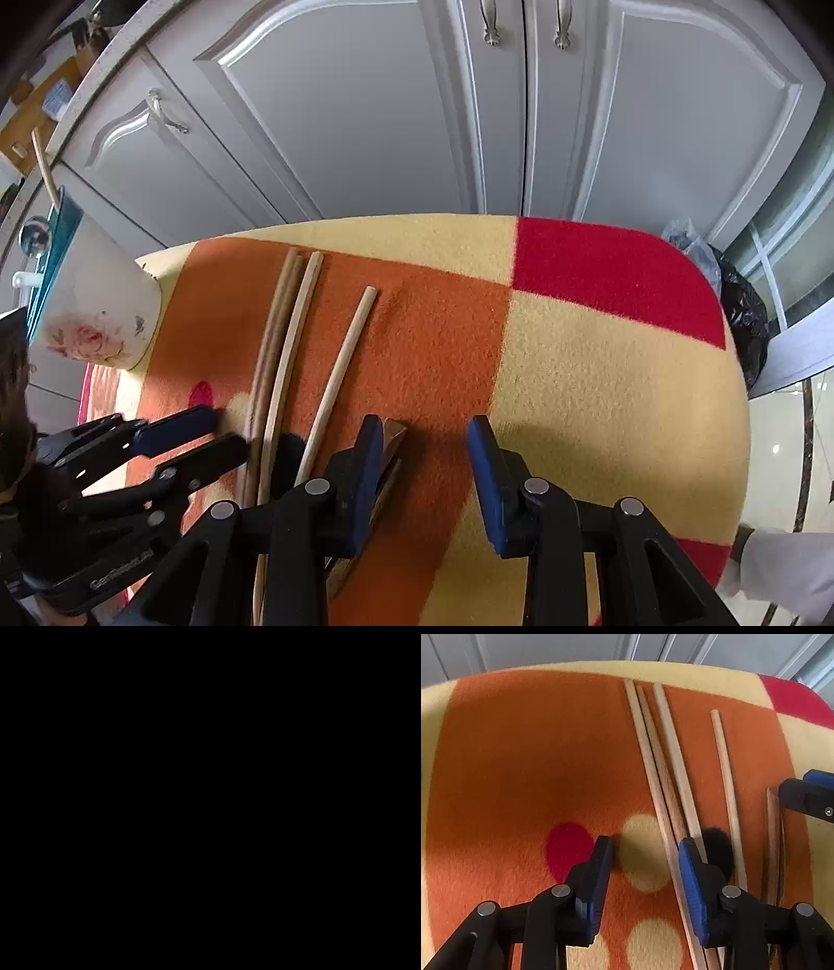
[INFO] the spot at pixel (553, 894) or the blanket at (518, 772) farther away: the blanket at (518, 772)
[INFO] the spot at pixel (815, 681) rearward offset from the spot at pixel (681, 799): 39 centimeters
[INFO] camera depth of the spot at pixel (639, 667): 17 centimeters
